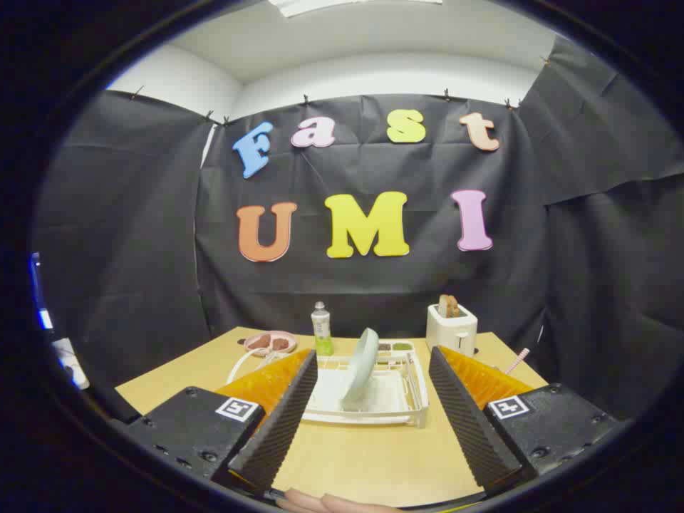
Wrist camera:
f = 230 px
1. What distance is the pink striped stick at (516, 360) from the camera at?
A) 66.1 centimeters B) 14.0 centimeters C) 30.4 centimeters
C
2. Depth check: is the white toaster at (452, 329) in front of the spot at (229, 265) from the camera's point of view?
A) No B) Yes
B
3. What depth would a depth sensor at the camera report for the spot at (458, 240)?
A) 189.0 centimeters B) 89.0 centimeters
B
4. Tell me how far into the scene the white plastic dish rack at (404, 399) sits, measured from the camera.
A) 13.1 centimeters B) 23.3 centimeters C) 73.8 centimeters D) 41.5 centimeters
D
